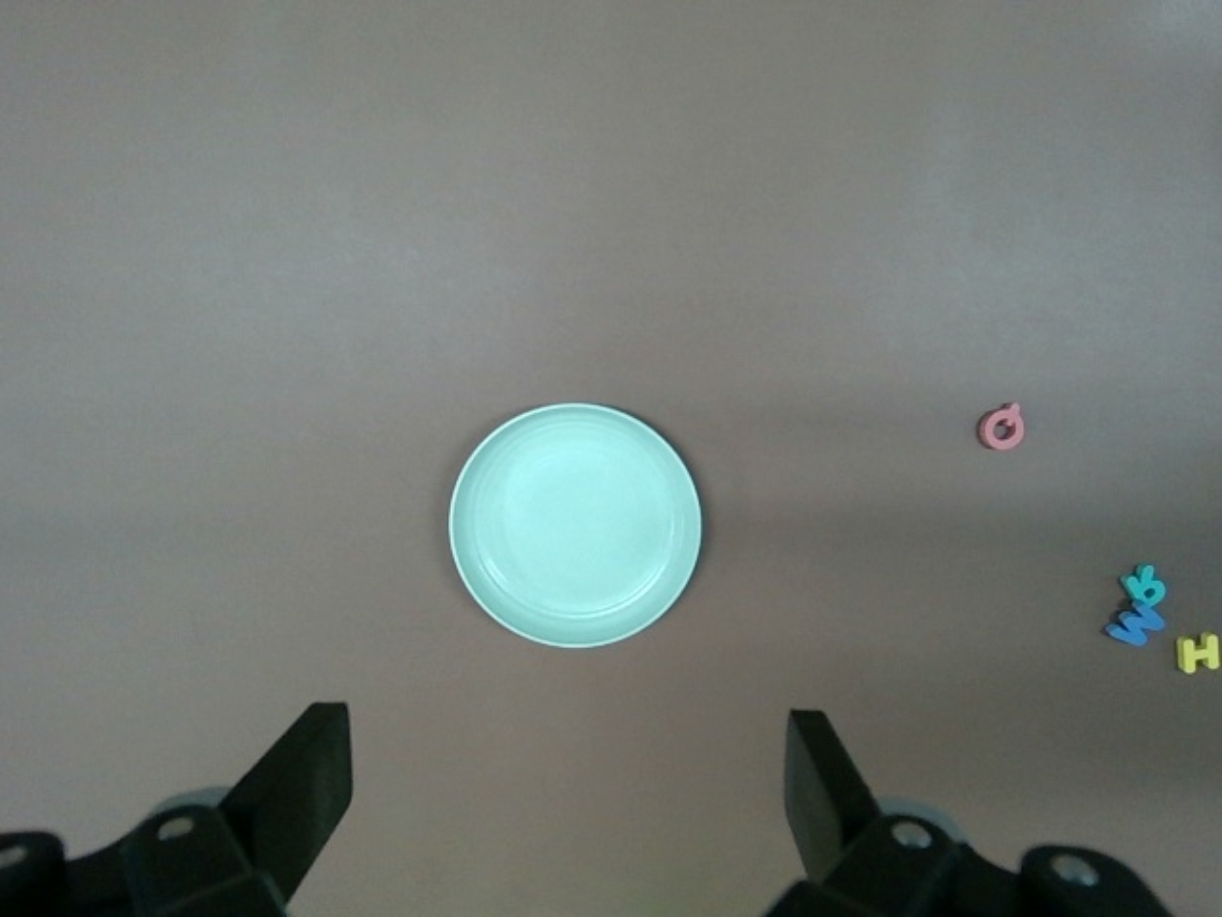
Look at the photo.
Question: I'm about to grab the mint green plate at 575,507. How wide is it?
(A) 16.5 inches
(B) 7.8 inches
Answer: (B)

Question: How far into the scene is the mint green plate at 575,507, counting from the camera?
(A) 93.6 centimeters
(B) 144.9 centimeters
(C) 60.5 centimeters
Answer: (C)

